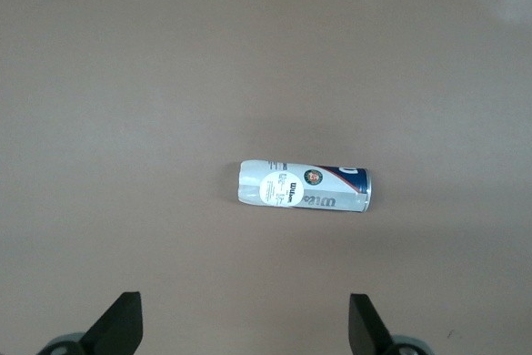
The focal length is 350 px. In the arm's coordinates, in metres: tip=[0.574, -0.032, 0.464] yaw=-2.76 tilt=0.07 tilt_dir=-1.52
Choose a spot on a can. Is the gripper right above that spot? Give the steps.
Can: pixel (267, 182)
Going straight down, the gripper lands at: (257, 209)
Error right in the image: about 0.019 m
Error up in the image: about 0.050 m
Image right, in the arm's axes = (cos(yaw), sin(yaw)) = (cos(-2.76), sin(-2.76)) = (-0.928, -0.372)
Image up, in the arm's axes = (-sin(yaw), cos(yaw)) = (0.372, -0.928)
Move = error right * image right + error up * image up = 0.019 * (-0.928, -0.372) + 0.050 * (0.372, -0.928) = (0.001, -0.053) m
New position = tip + move = (0.574, -0.032) + (0.001, -0.053) = (0.575, -0.085) m
Distance to move = sqrt(0.001^2 + (-0.053)^2) = 0.053 m
Lined up (within 0.02 m)? 0.053 >= 0.02, so no
